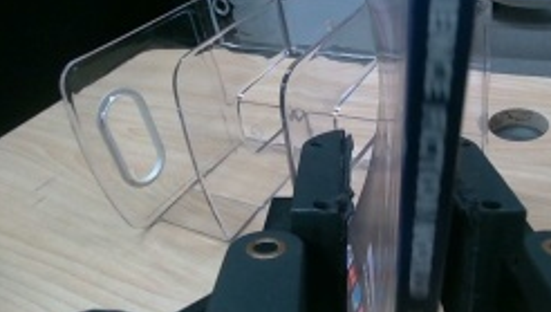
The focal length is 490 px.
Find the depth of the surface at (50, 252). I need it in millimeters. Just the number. 421
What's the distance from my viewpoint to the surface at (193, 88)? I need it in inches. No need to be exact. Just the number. 15
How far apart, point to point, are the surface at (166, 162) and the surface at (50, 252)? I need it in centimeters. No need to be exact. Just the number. 12
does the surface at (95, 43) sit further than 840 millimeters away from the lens yes
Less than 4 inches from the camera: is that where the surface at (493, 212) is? yes
